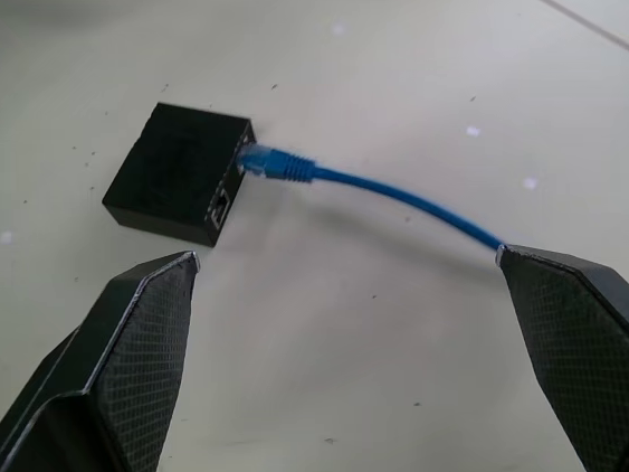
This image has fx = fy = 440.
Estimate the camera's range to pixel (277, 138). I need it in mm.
209

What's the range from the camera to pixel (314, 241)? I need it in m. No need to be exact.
0.18

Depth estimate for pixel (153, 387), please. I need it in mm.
73

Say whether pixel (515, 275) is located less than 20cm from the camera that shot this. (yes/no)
Yes.

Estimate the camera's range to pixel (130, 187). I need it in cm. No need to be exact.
17

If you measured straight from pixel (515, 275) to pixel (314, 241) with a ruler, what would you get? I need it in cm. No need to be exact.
9

